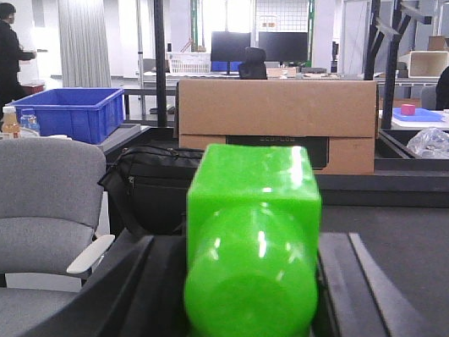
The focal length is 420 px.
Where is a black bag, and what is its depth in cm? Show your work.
Location: (146, 183)
Edge pixels: (133, 233), (157, 145)
Size in pixels = √((157 − 133)² + (233 − 145)²) = 91 px
Real size ≈ 17.4 cm
Depth = focal length × real size / size in pixels = 420 × 17.4 / 91 = 80.3 cm
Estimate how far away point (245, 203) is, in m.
0.087
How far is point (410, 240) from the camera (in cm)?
79.7
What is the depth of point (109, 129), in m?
1.621
